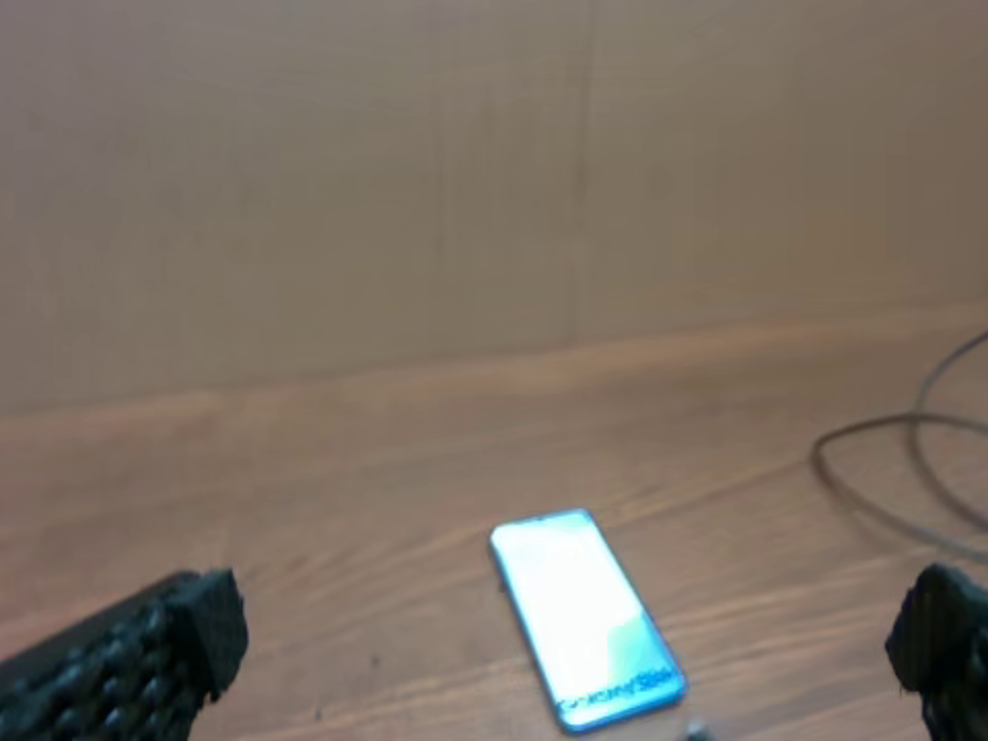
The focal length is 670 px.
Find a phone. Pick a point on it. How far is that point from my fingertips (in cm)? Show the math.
Where the fingertips would meet: at (536, 609), depth ≈ 9.5 cm
Phone: at (608, 667), depth ≈ 37.8 cm
Forward = object depth − fingertip depth = 37.8 − 9.5 = 28.3 cm
Right of the fingertips ≈ 3.8 cm
Down from the fingertips ≈ 13.4 cm
Straight-line distance = √(forward² + right² + down²) = √(28.3² + 3.8² + 13.4²) = 31.5 cm
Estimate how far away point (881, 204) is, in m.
0.808
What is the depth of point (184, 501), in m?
0.494
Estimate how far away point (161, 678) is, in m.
0.075
